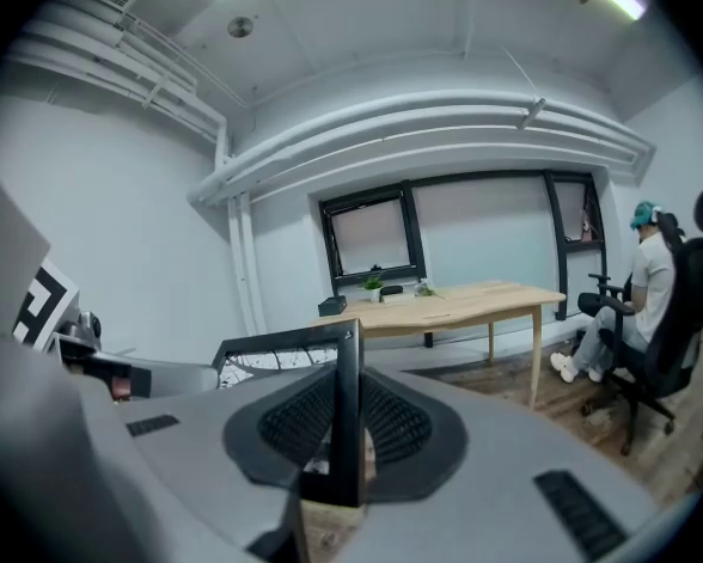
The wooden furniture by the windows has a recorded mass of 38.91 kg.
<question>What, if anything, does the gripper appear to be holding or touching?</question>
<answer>A black, frame-like object stands between the dark textured pads, although it is unclear whether it is being gripped.</answer>
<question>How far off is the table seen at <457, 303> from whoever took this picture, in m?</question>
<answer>0.89 m</answer>
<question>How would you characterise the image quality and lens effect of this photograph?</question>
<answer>Slightly soft, with strong wide-angle distortion and dark corners.</answer>
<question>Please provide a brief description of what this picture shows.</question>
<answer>The picture shows a wide-angle view of a pale-walled room with overhead pipes, a wooden table near dark-framed windows, a person seated in a black office chair on the right, and grey and black gripper parts in the foreground.</answer>
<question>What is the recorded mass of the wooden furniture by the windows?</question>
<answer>Its recorded mass is 38.91 kg.</answer>
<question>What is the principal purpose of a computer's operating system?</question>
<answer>An operating system manages the computer's hardware and provides services to the programs running on it.</answer>
